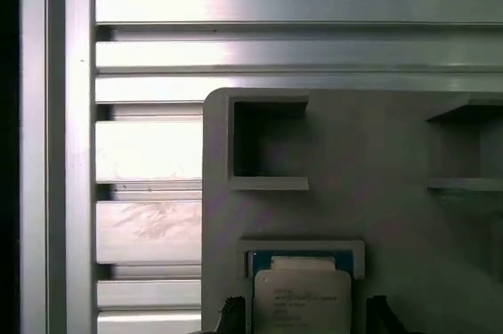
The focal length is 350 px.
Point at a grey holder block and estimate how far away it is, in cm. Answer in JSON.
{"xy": [490, 144], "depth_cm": 16.3}
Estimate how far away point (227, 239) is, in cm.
16.9
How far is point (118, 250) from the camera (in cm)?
17.5
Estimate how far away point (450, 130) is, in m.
0.171
